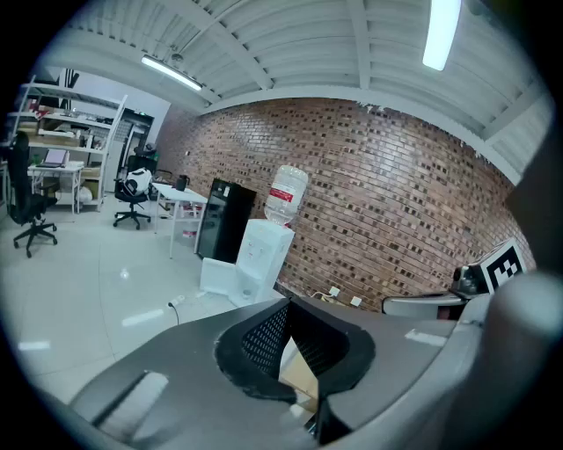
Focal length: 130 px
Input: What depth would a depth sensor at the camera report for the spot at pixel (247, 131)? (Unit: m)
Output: 1.65
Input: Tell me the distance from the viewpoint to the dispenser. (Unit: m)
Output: 0.92
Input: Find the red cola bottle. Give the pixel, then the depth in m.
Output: No red cola bottle in view
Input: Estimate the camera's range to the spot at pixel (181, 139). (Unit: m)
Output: 2.68
